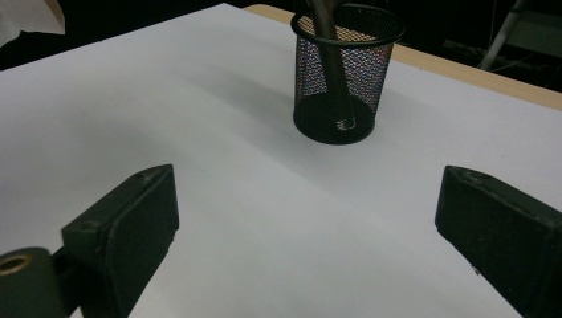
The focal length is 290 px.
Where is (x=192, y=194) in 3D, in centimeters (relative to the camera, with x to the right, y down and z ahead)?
(-7.0, 2.9, 23.1)

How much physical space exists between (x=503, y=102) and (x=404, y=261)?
0.793 ft

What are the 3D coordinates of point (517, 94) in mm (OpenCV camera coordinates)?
(302, -81, 364)

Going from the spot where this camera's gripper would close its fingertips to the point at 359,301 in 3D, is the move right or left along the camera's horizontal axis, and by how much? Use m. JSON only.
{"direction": "right", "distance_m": 0.039}

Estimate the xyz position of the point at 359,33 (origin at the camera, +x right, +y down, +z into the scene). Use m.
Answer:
(0.072, -0.113, 0.260)

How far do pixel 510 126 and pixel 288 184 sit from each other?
9.28 inches

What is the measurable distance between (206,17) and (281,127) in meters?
0.34

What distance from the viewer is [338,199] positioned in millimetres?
226

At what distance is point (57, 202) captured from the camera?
227mm

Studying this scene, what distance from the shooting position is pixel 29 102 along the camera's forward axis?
12.79 inches

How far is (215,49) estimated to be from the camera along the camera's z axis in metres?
0.42

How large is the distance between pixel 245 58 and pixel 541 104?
375mm

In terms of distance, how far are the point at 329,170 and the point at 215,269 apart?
0.398 feet

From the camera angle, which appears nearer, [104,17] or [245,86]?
[245,86]

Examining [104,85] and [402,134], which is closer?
[402,134]

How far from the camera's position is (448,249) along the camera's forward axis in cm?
19.4

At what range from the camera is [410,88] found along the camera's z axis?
340 millimetres

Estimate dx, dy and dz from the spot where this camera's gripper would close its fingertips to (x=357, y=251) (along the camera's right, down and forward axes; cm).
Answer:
(4.3, 5.6, 8.3)

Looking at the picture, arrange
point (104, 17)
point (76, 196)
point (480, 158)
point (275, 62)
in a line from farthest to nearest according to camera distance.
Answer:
point (104, 17) → point (275, 62) → point (480, 158) → point (76, 196)

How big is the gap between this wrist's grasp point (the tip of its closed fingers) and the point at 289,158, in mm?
147

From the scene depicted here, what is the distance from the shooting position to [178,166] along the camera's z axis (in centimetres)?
25.4

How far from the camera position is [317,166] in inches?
9.91

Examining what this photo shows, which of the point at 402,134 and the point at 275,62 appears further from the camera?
the point at 275,62

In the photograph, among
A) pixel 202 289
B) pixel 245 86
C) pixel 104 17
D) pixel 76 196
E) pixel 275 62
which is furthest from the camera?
pixel 104 17

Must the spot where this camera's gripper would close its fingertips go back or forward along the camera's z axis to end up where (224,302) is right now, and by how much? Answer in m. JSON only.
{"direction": "forward", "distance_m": 0.060}

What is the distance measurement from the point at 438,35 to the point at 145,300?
1693 millimetres

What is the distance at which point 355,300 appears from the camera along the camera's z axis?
0.17 meters
